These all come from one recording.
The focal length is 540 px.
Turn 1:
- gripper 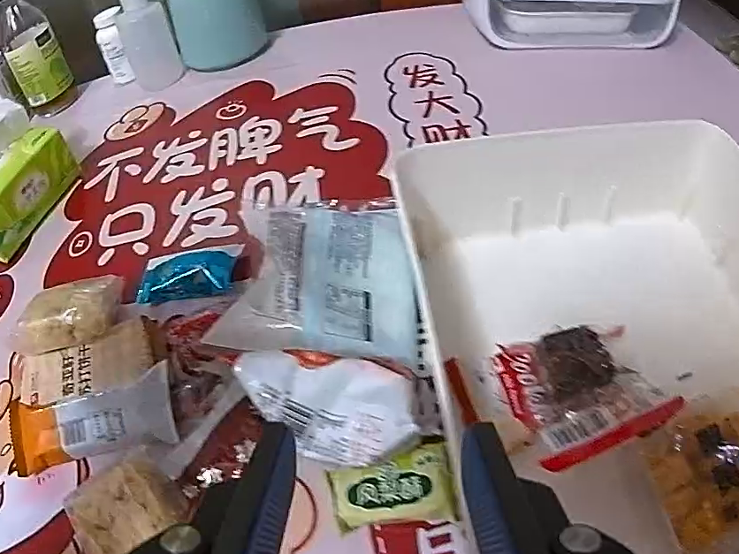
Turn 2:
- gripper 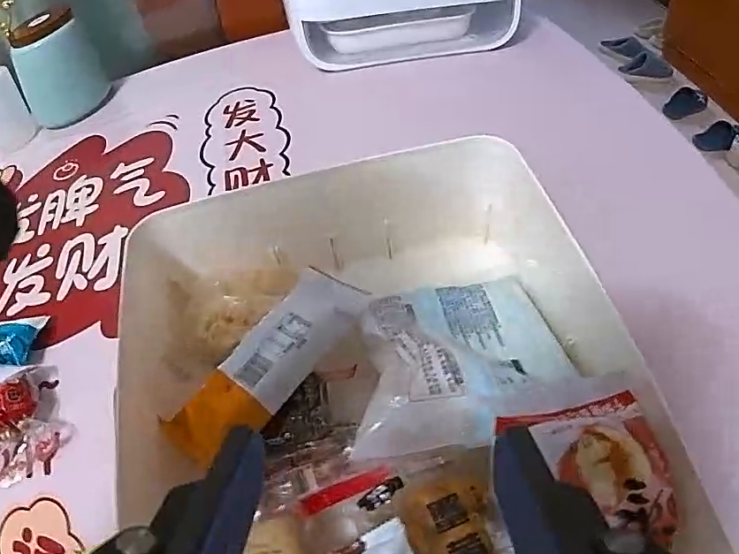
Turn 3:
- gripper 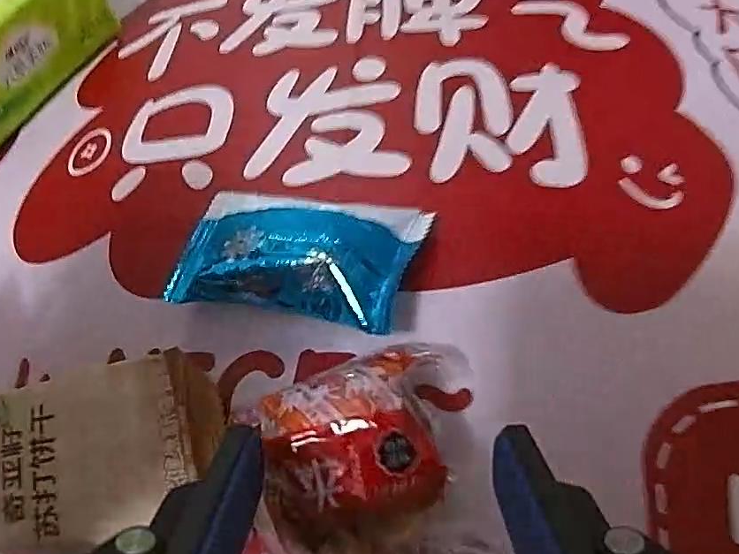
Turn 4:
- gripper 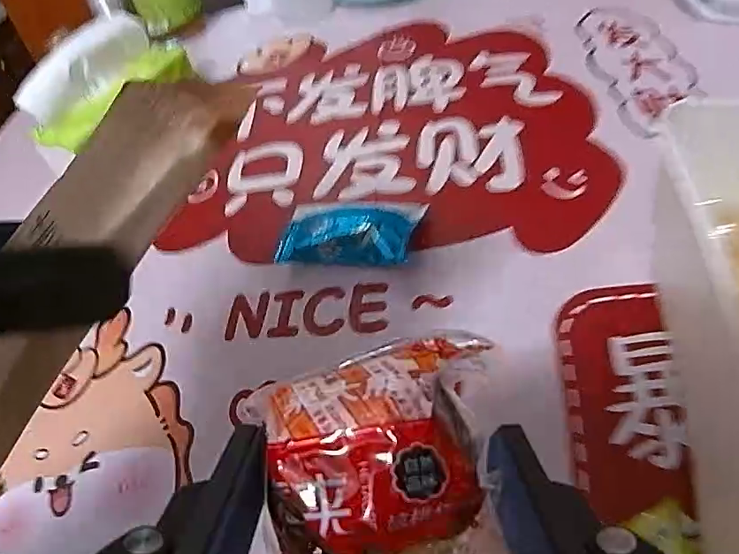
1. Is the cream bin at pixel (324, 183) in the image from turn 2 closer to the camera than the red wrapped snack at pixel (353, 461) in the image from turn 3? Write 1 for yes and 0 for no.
0
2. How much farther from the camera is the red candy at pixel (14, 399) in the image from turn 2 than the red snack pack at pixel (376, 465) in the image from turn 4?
21.2 cm
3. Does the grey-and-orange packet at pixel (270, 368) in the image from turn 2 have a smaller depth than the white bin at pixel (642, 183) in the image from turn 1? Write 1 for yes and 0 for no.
1
